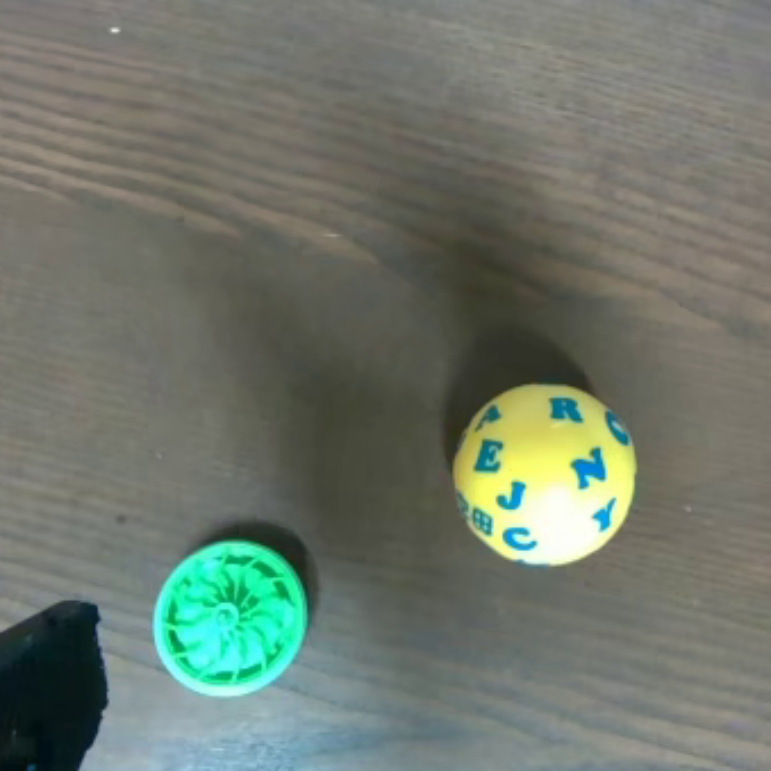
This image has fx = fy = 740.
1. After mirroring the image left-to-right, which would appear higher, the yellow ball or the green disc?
the yellow ball
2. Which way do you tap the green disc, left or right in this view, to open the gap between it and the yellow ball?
left
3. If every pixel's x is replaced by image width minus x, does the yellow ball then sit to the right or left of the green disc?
left
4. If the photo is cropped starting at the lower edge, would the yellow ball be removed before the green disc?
no
